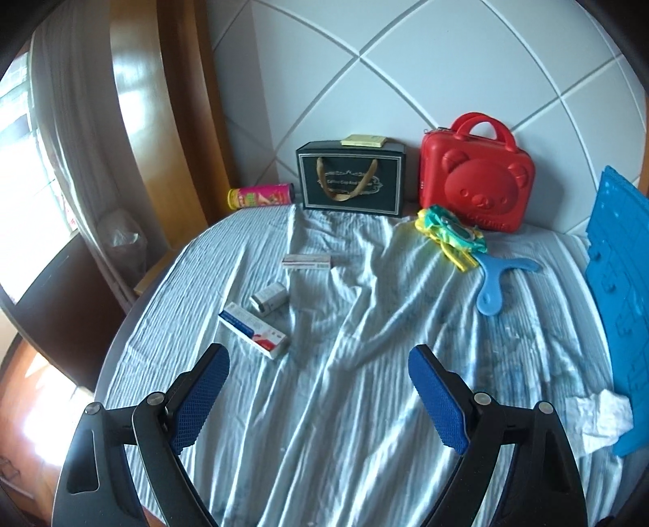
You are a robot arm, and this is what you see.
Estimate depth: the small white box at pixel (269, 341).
35.3 centimeters.
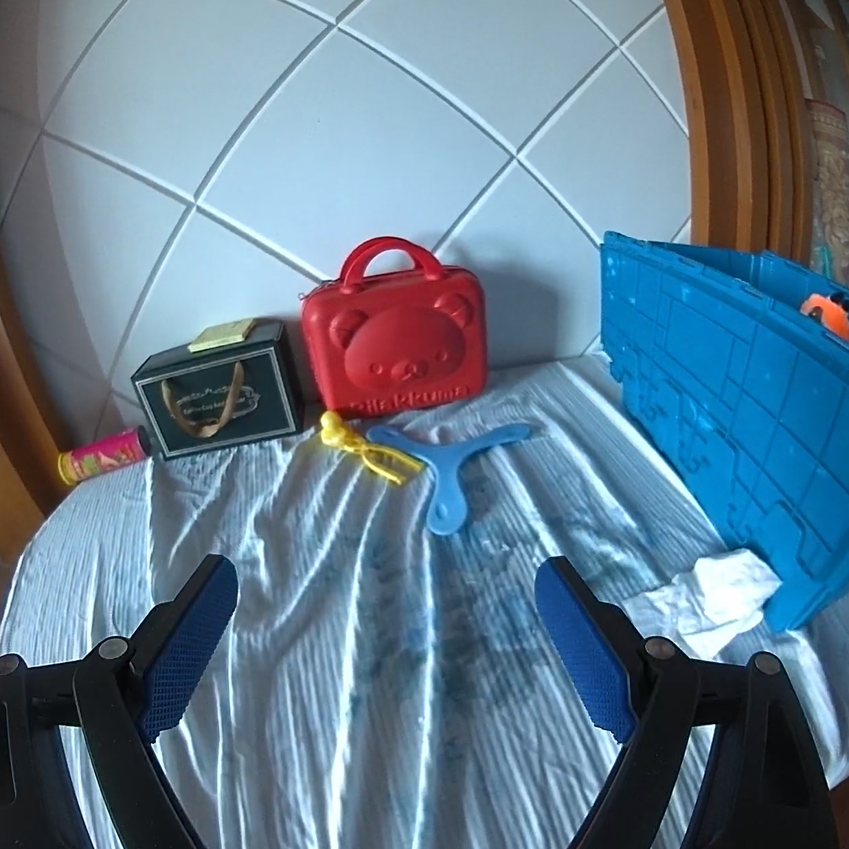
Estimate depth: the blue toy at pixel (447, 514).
50.3 centimeters.
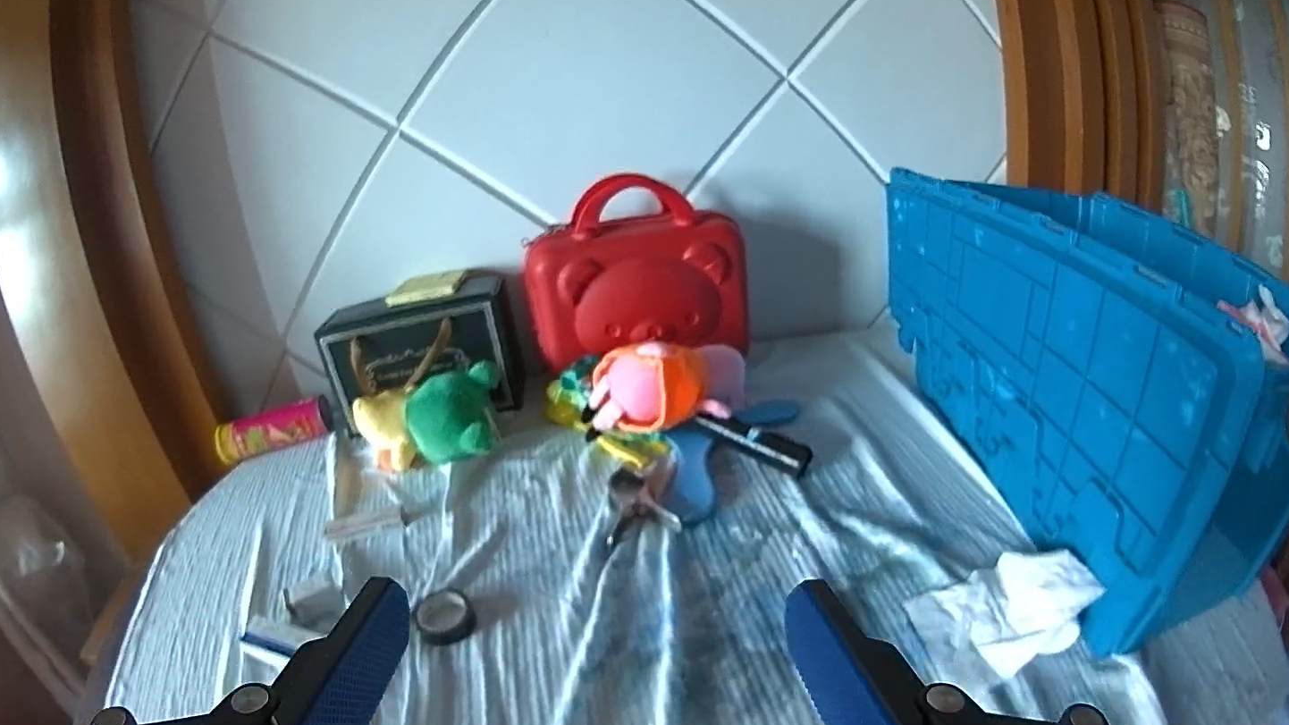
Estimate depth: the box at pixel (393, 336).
69.9 centimeters.
